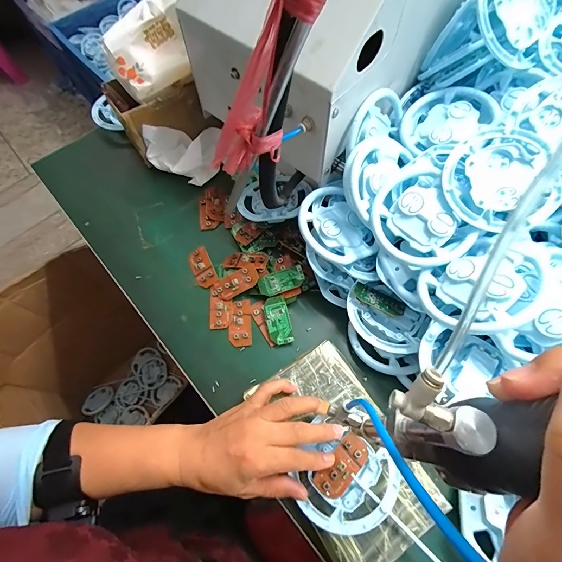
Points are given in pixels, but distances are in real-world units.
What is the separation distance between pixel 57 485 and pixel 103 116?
0.554 meters

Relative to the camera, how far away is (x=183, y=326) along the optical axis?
16.68 inches

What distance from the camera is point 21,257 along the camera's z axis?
4.354 feet

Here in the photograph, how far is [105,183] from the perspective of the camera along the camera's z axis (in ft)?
1.849

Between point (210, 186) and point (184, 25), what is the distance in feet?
0.645

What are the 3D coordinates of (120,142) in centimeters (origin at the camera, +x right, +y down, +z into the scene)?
(-27.5, -23.7, 56.1)

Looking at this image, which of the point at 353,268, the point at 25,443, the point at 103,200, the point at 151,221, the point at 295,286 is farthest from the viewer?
the point at 103,200

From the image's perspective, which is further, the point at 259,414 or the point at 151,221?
the point at 151,221

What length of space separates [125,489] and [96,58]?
1.547m

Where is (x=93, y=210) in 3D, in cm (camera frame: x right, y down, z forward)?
(-30.6, -11.5, 53.4)

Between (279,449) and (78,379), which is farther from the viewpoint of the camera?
(78,379)

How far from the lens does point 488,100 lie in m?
0.379

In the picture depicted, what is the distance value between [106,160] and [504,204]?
0.586 metres

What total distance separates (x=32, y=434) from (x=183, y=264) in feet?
0.811

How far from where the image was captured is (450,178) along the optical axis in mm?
329

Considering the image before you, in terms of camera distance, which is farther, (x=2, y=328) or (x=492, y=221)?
(x=2, y=328)

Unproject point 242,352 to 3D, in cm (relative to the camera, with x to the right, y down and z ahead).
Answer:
(-4.9, 8.9, 40.9)

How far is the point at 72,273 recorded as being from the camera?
2.409 feet

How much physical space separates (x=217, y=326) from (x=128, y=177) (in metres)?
0.335

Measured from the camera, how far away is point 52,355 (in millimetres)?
875

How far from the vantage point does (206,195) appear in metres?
0.500

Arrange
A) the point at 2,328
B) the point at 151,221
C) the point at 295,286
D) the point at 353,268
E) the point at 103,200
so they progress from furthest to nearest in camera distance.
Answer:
the point at 2,328 → the point at 103,200 → the point at 151,221 → the point at 295,286 → the point at 353,268

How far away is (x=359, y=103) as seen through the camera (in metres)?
0.346
